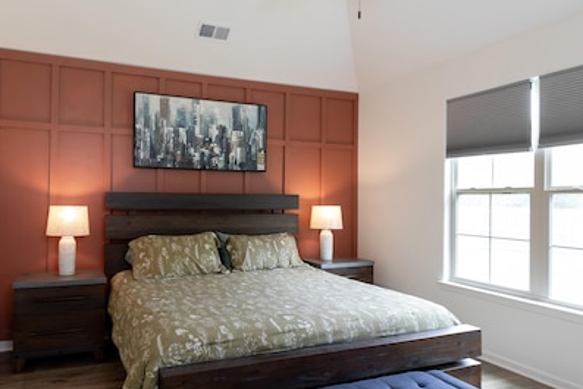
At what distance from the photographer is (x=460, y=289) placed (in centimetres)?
399

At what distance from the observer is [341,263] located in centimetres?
443

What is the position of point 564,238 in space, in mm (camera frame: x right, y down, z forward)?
(2033, 350, 3455)

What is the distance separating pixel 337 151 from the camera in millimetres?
5051

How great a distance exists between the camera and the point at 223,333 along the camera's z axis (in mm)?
1949

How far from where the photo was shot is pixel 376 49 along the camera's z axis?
4.53m

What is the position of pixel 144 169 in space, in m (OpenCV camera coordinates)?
(-1.50, -0.25, 3.80)

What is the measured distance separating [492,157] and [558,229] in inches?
32.1

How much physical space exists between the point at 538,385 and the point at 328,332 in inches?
80.1

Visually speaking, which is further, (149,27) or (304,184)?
(304,184)

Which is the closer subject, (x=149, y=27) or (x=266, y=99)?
(x=149, y=27)

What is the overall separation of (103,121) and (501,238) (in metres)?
3.80

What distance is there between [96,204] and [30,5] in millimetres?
1821

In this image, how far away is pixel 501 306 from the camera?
12.1 feet

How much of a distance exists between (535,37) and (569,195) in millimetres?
1262

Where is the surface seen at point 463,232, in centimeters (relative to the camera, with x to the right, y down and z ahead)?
(160, 38, 416)

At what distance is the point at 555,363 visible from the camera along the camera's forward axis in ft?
10.8

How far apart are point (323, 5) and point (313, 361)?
11.3 feet

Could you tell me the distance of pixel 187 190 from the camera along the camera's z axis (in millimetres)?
4036

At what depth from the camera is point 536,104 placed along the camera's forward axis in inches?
141
